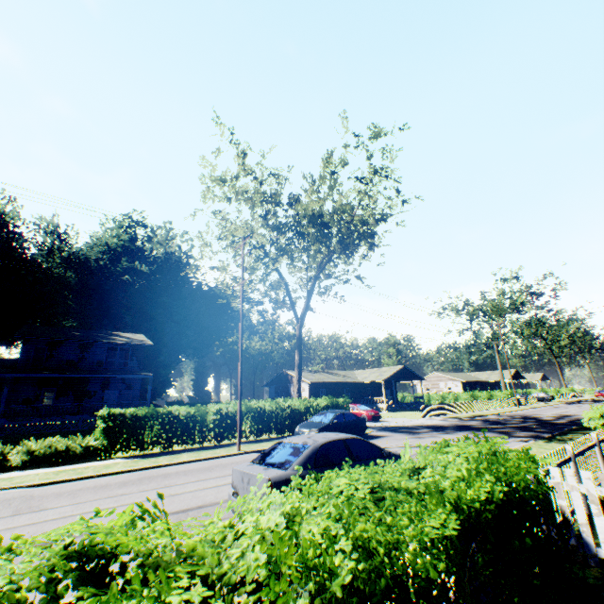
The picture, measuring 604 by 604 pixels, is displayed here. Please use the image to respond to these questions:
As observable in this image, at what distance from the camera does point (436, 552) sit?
79.4 inches

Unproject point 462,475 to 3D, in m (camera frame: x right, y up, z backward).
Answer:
(1.48, -1.59, -2.77)

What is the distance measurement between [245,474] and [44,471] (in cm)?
1132

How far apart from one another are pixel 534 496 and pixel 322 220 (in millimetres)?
22288

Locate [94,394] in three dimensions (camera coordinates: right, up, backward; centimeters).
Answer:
(-2057, -914, -2998)

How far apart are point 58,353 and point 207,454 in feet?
79.2

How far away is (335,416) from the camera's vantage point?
17594 millimetres

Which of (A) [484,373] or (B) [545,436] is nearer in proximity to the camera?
(B) [545,436]

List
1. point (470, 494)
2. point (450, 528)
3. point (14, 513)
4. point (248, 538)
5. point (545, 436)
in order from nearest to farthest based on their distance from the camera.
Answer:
point (248, 538), point (450, 528), point (470, 494), point (14, 513), point (545, 436)

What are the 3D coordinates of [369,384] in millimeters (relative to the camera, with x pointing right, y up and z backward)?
(11102, -13586, -49688)

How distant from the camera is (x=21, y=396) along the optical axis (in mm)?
26734

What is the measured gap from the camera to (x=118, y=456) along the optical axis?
15391 mm

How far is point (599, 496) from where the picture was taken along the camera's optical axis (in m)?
7.12

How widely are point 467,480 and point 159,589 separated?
8.58 ft

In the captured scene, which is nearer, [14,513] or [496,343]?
[14,513]

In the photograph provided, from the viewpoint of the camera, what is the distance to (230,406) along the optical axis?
18484 mm

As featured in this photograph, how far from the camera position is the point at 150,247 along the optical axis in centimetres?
5412

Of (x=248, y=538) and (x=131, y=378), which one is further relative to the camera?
(x=131, y=378)

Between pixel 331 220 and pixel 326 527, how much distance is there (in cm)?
2128

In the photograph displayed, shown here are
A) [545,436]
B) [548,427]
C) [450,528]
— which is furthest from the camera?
[548,427]

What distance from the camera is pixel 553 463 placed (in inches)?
144

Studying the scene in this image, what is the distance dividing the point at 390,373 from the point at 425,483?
45477mm

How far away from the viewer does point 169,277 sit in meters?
59.7
